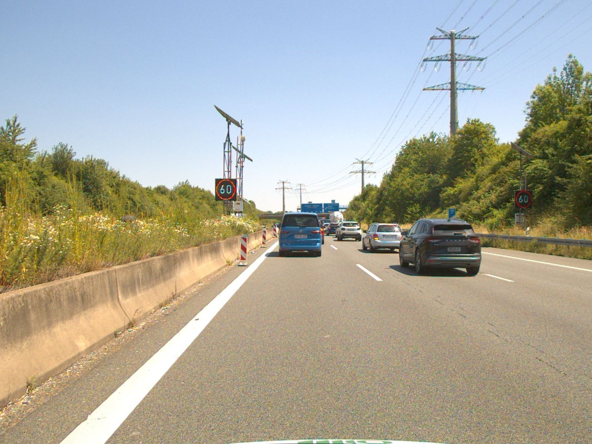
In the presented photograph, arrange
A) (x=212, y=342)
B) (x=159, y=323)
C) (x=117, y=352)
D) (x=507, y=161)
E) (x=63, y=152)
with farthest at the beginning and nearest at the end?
(x=63, y=152)
(x=507, y=161)
(x=159, y=323)
(x=212, y=342)
(x=117, y=352)

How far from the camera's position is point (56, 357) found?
19.7ft

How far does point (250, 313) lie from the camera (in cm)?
993

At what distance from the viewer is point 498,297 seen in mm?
12129

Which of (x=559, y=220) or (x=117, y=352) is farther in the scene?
(x=559, y=220)

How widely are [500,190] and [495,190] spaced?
2.12 meters

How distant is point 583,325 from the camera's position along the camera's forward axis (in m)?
8.71

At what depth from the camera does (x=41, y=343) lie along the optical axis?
589cm

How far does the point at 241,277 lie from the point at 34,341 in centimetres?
1062

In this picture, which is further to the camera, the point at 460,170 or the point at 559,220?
the point at 460,170

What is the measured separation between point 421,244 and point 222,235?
8.19 metres

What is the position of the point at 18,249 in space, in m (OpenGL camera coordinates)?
(-3.05, -0.28, -6.66)

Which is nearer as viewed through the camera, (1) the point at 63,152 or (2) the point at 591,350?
(2) the point at 591,350

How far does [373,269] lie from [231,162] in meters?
14.6

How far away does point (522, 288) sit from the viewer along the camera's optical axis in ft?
45.5

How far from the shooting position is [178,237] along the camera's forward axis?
14970 millimetres

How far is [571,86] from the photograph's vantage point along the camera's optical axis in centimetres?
5392

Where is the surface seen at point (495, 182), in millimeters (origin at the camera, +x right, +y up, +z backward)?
(18825, 3505, -55959)

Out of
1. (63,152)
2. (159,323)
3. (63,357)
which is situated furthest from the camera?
(63,152)

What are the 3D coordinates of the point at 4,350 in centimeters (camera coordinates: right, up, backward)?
(-248, -105, -517)

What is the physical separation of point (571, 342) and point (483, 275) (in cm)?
970

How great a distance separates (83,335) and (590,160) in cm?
3761

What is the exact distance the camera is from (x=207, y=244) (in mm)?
17565
